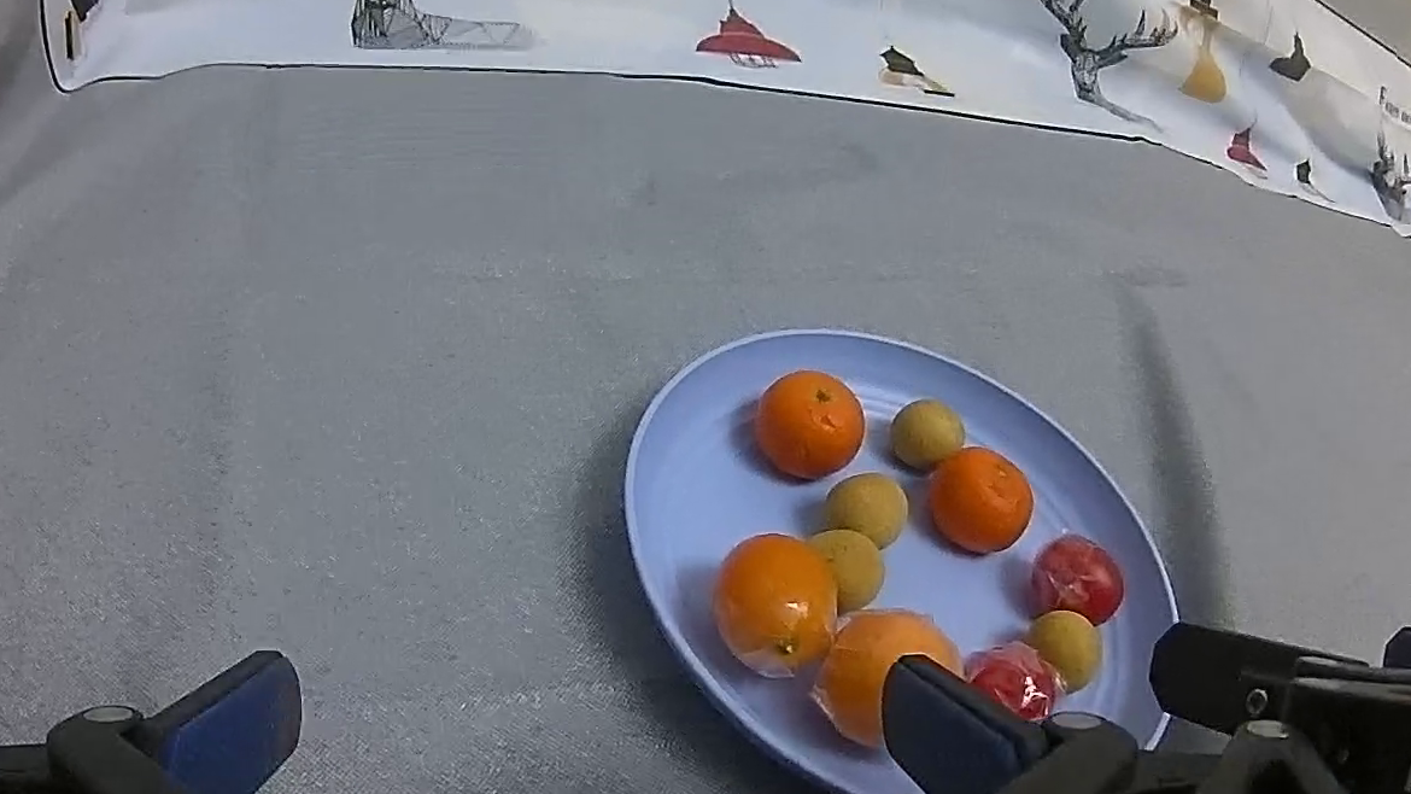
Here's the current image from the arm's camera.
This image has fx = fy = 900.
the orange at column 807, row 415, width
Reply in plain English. The estimated width of the orange at column 807, row 415 is 3.7 cm.
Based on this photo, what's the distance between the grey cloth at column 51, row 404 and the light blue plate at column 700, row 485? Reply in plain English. The estimated distance from the light blue plate at column 700, row 485 to the grey cloth at column 51, row 404 is 22.6 cm.
